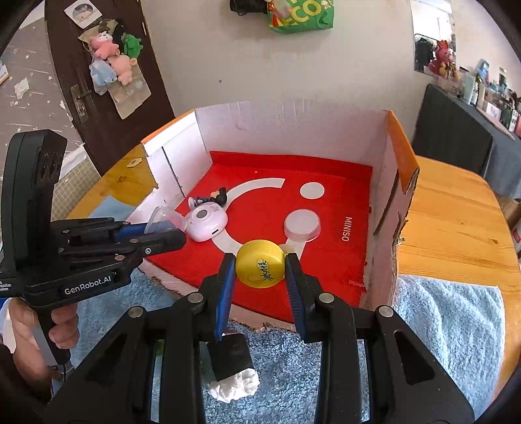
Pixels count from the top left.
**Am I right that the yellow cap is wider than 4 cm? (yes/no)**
No

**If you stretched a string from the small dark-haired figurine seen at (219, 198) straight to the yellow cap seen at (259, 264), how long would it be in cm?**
15.7

